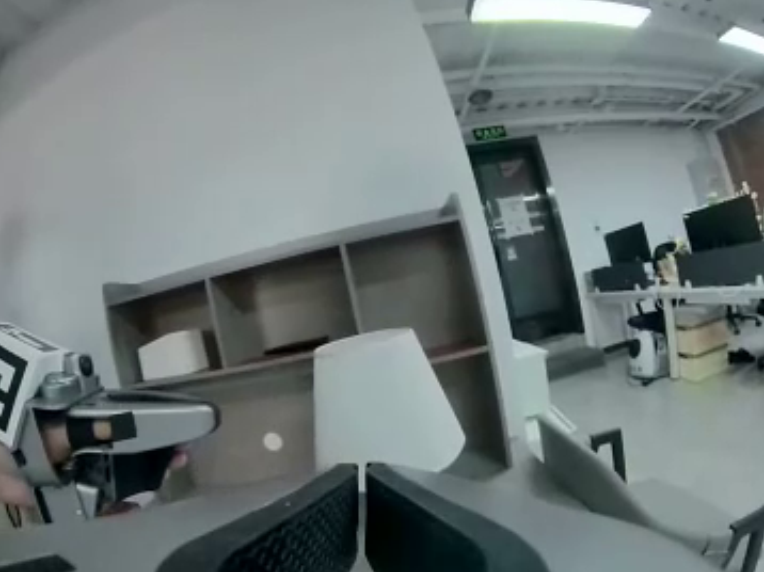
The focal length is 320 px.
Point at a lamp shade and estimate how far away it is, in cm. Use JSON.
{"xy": [383, 404], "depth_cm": 39.2}
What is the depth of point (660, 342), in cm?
232.7
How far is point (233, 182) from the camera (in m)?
0.806
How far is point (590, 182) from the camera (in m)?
3.342
